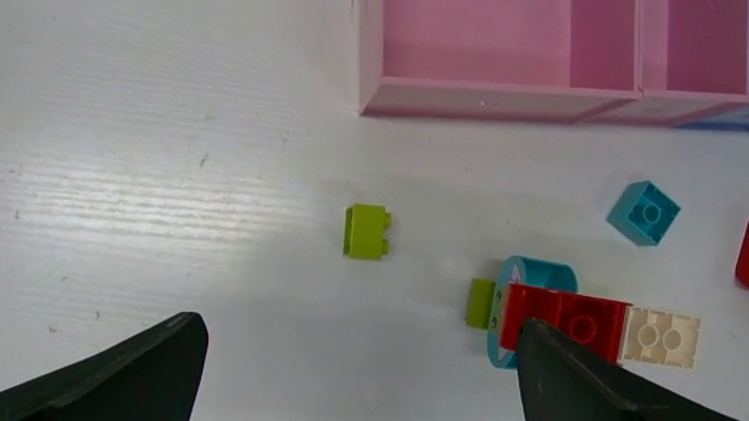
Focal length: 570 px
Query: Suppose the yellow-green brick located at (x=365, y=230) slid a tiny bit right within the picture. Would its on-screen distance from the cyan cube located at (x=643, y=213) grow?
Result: no
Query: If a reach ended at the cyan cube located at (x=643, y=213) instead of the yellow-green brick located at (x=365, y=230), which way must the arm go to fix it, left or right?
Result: left
